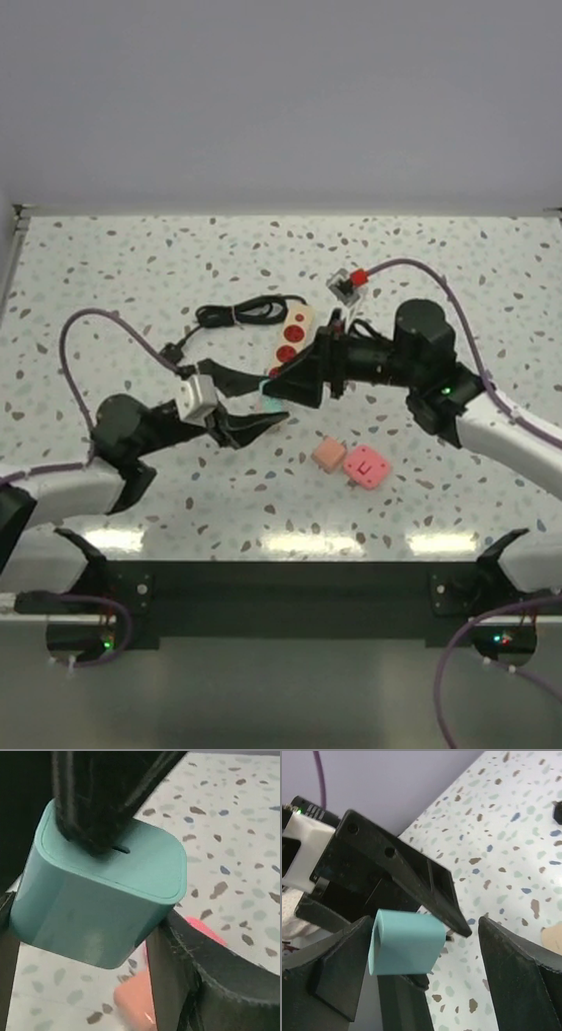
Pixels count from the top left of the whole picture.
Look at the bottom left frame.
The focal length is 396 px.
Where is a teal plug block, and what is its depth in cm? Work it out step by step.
Pixel: (103, 894)
Edges: (26, 864), (168, 910)
Span in the image = sqrt((168 - 26)^2 + (910 - 864)^2) = 149 px
Physical span: about 4.0 cm
Distance = focal length * physical span / span in the image = 396 * 4.0 / 149 = 10.6 cm
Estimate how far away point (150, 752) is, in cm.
11.0
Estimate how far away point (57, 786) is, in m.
0.099
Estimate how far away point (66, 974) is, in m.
0.360
